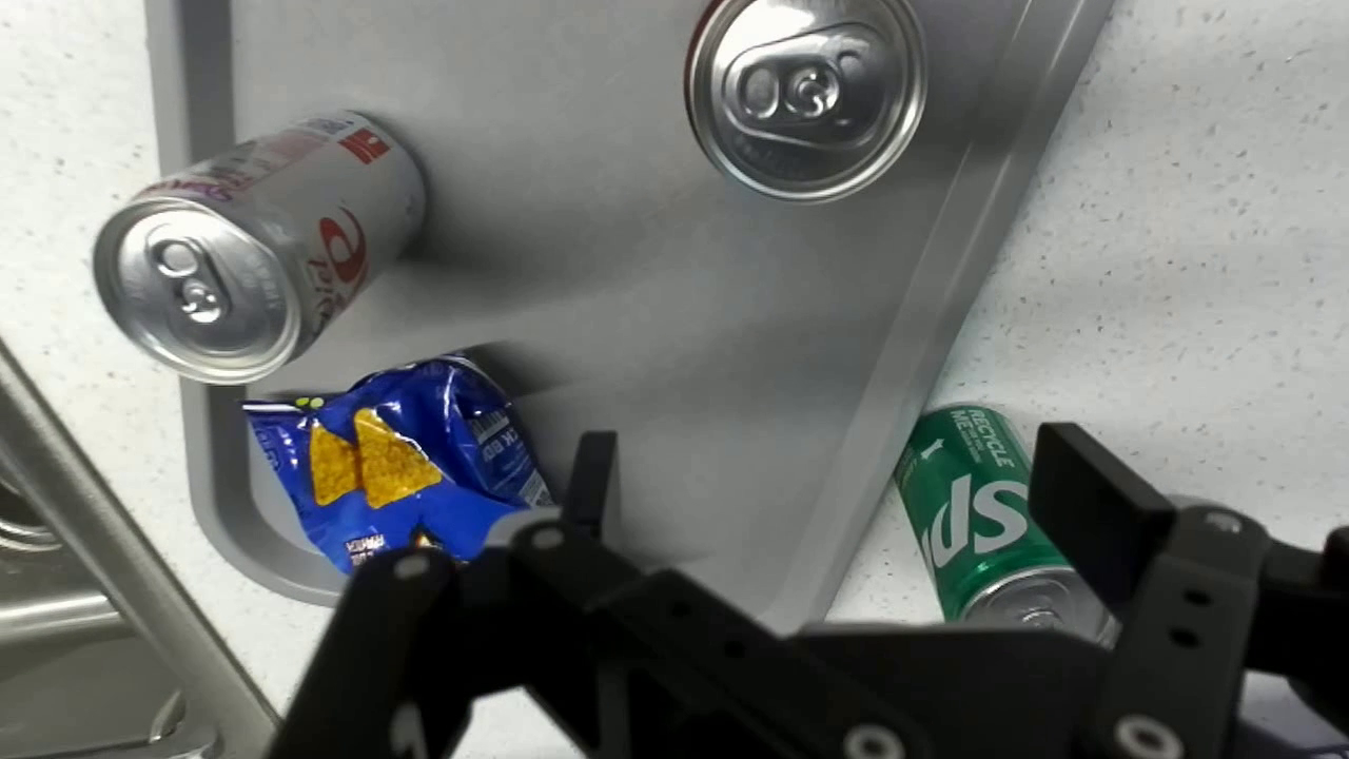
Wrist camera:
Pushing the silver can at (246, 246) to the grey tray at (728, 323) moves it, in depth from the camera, farther
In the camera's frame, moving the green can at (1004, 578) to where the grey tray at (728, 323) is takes 85 mm to the left, 87 mm up and 70 mm forward.
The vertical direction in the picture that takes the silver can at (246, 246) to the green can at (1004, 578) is down.
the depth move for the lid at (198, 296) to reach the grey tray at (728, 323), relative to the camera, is farther
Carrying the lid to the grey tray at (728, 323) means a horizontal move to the right in the frame.
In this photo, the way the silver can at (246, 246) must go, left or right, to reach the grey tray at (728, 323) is right.
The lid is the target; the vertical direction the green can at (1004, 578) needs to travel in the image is up.
